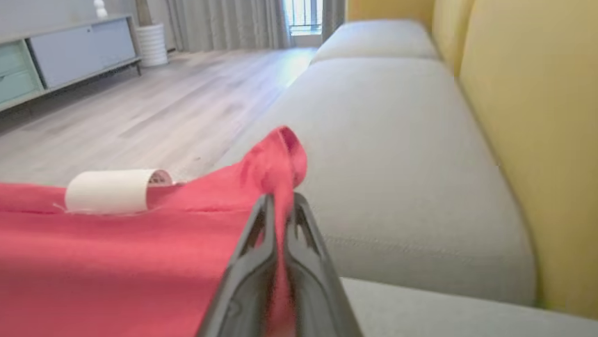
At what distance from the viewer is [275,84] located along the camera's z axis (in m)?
2.43

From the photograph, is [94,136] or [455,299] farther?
[94,136]

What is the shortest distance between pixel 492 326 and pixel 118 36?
9.920 feet

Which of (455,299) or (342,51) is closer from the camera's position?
(455,299)

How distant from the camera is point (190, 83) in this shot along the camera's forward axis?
8.508 ft

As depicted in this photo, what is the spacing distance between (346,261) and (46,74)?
2.38 m

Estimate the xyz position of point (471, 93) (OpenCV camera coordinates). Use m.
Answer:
(0.517, -0.225, 1.067)

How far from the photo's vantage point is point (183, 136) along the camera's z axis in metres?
1.69

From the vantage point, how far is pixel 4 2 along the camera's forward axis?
2.07 meters

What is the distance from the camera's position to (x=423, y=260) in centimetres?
46.8

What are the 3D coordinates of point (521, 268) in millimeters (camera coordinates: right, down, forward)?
(295, 133, 464)

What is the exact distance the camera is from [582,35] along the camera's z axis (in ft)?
1.56

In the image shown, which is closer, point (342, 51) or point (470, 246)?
point (470, 246)

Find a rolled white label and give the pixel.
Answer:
(108,191)

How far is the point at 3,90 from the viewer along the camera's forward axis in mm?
1812

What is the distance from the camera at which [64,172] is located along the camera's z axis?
4.677ft

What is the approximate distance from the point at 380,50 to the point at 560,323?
130.9cm

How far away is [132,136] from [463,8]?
1592mm
